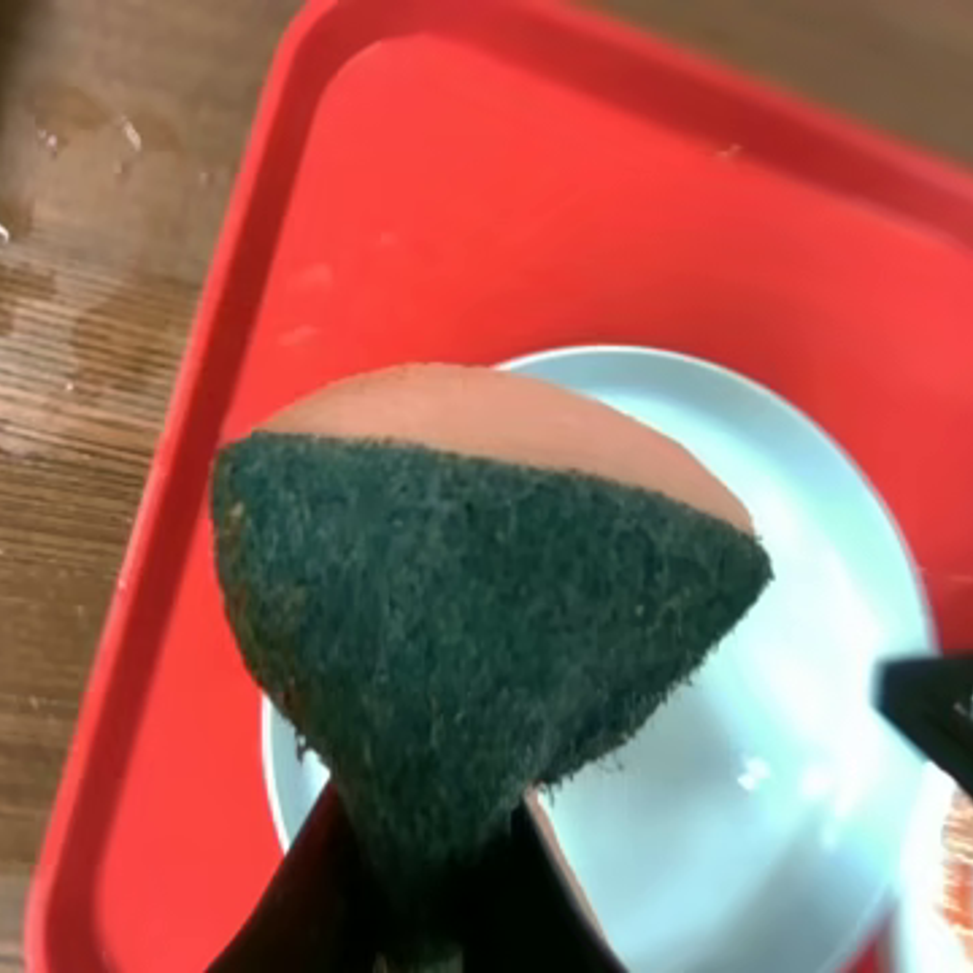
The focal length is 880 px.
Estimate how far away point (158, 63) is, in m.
0.23
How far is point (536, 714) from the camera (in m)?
0.07
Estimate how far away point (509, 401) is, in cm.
8.5
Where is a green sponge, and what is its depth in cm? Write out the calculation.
Position in the image: (482, 604)
Edges: (225, 449), (588, 761)
Apparent span = √((588 − 225)² + (761 − 449)²) = 479 px
Real span ≈ 4.2 cm
Distance = focal length × real span ÷ apparent span = 880 × 4.2 ÷ 479 = 7.7 cm
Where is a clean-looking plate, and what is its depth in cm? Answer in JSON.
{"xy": [733, 822], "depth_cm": 25.3}
